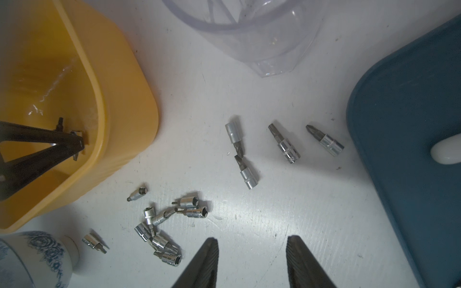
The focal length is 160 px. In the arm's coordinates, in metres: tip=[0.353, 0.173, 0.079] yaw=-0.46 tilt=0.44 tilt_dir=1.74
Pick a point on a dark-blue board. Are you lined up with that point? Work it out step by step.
Dark-blue board: pixel (404, 107)
Where the gripper would land: (260, 195)
Error right in the picture ≈ 0.106 m
Error up in the picture ≈ 0.077 m
Picture right, in the arm's axes = (cos(yaw), sin(yaw)) = (cos(-0.46), sin(-0.46)) = (0.896, -0.444)
Picture up, in the arm's axes = (-sin(yaw), cos(yaw)) = (0.444, 0.896)
Move = error right × picture right + error up × picture up = 0.106 × (0.896, -0.444) + 0.077 × (0.444, 0.896) = (0.129, 0.022) m
Goal = tip + move = (0.353, 0.173) + (0.129, 0.022) = (0.482, 0.195) m
Distance to move = √(0.129² + 0.022²) = 0.131 m
Lined up (within 0.02 m)? 0.131 ≥ 0.02, so no
